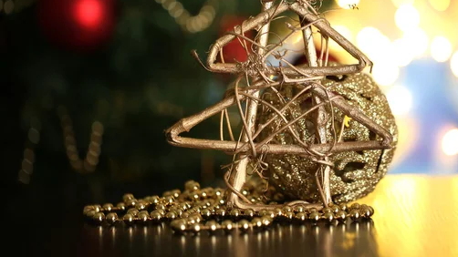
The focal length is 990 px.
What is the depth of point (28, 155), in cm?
95.3
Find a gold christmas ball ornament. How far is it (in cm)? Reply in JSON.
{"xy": [344, 163], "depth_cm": 61.0}
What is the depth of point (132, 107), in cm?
92.9
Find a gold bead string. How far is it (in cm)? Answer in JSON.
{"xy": [214, 210], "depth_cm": 59.6}
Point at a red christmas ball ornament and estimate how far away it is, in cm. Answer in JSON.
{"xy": [78, 12], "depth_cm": 81.3}
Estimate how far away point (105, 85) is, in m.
0.930
